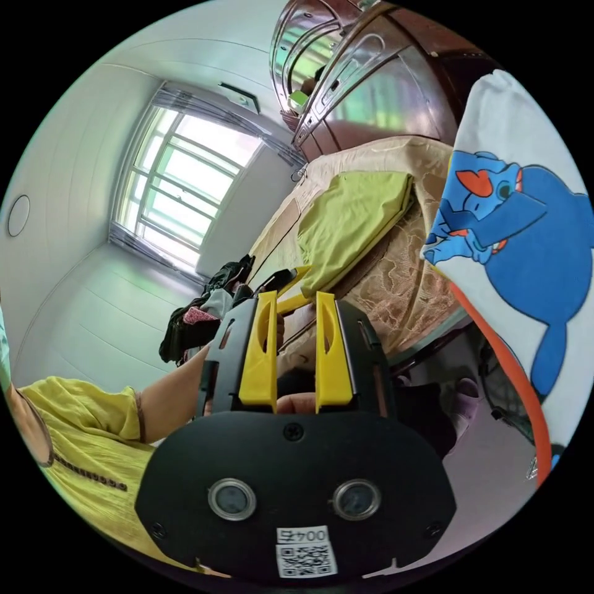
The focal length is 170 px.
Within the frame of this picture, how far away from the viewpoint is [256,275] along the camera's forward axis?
113.7cm

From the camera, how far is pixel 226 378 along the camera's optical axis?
66 mm

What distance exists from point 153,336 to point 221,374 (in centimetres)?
296.2

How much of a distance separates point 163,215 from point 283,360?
339.3 cm

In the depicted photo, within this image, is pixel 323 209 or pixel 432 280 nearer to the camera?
pixel 432 280

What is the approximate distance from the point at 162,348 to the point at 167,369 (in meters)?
1.314

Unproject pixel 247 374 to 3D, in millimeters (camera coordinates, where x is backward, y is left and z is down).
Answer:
(-68, 22, 30)

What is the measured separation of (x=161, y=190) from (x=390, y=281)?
11.185 ft

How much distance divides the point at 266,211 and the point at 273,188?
14.70 inches

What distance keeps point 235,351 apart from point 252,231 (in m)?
2.894

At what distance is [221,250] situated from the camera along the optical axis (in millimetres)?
2779

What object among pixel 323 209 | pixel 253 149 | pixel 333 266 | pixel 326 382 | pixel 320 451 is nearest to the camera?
pixel 320 451

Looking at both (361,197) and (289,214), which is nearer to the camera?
(361,197)

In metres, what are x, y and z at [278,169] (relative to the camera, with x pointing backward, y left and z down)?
(-2.028, 0.301, -1.885)

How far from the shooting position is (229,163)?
192.9 centimetres

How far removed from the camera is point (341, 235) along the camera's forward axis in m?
0.371

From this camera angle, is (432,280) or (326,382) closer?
(326,382)

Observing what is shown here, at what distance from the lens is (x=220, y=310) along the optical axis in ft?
3.666

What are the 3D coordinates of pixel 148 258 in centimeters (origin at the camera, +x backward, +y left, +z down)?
(-252.5, 291.6, -84.9)

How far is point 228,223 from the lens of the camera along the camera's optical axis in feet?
8.131

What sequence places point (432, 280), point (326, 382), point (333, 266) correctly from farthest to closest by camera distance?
point (333, 266) > point (432, 280) > point (326, 382)

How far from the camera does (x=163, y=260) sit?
2.633 metres

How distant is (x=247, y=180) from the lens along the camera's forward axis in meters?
2.093
